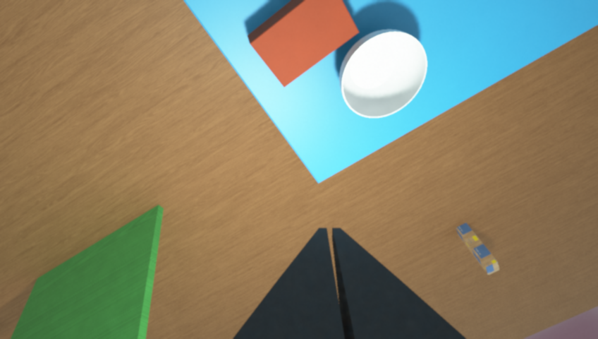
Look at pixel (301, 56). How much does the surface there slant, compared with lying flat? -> ~0 deg.
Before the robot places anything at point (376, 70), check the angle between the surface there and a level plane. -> ~0 deg.
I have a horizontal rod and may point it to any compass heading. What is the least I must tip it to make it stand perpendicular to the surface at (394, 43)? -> ~53 deg.
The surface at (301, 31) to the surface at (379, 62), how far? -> ~13.7 cm.
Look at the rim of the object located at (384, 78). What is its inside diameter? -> ~11.8 cm.
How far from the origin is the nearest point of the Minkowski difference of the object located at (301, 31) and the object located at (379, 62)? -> ~1.0 cm.
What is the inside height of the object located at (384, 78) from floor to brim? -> ~4.3 cm.
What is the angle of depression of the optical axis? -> ~50 deg.
